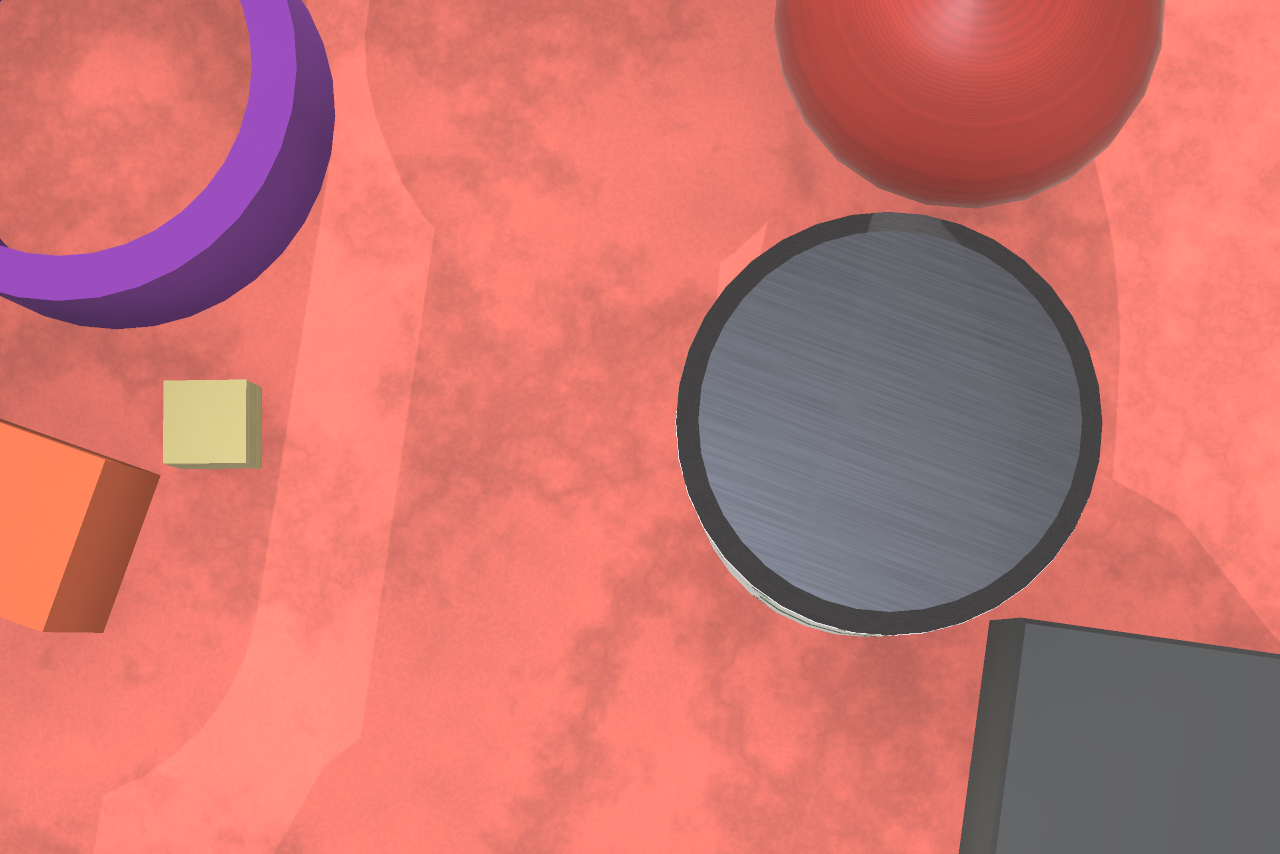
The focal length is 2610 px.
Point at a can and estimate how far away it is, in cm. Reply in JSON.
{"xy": [888, 425], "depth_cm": 45.0}
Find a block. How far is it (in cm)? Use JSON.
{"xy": [212, 424], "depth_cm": 54.9}
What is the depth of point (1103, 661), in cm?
48.6
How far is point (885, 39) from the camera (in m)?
0.499
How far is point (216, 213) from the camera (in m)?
0.521
